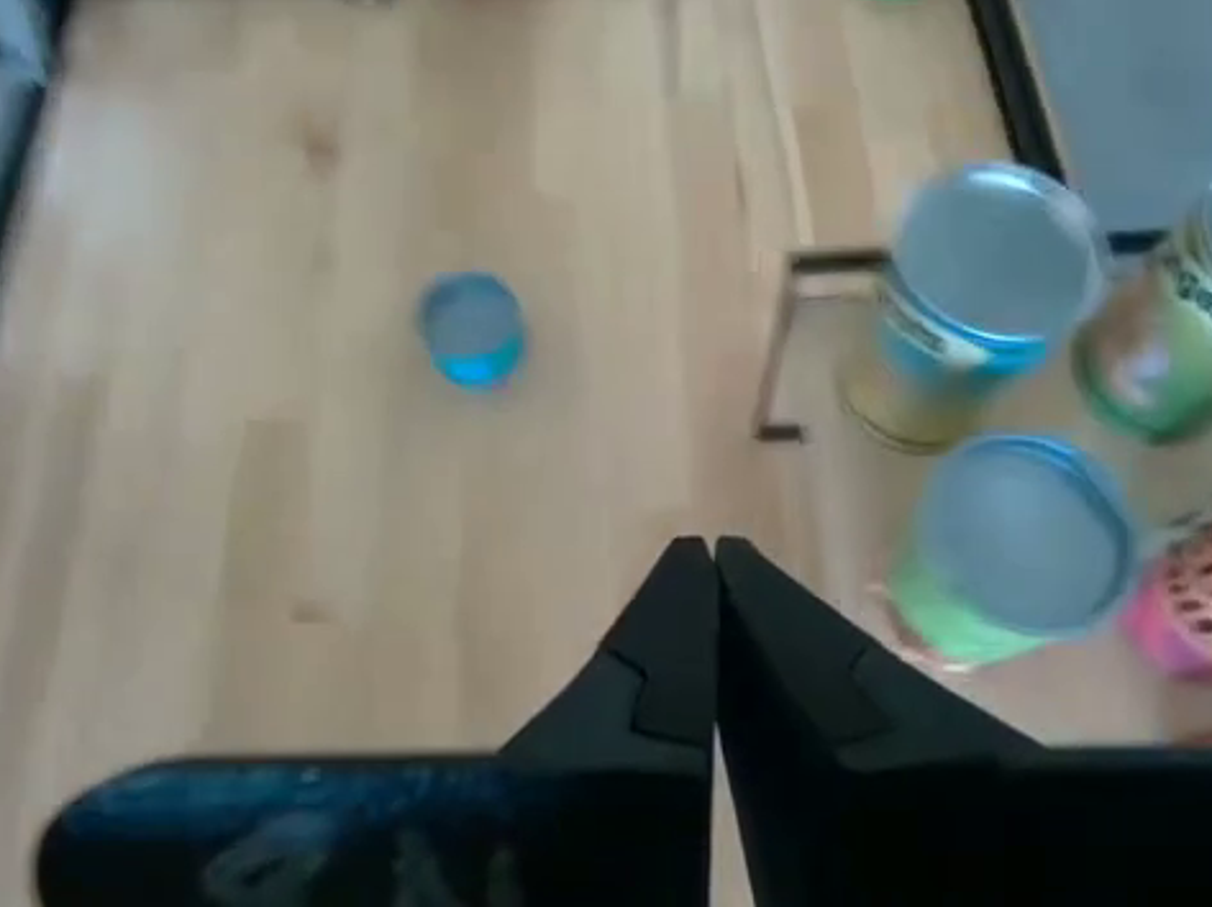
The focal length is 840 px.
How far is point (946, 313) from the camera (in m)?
0.26
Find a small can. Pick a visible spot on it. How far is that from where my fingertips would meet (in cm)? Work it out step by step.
Where the fingertips would meet: at (714, 589), depth ≈ 10.9 cm
Small can: at (990, 283), depth ≈ 26.5 cm
Ahead = object depth - fingertip depth = 26.5 - 10.9 = 15.6 cm
Right of the fingertips ≈ 10.4 cm
Down from the fingertips ≈ -7.1 cm
Straight-line distance = √(ahead² + right² + down²) = √(15.6² + 10.4² + (-7.1)²) = 20.0 cm
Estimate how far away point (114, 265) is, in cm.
57.7
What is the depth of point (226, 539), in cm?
49.8
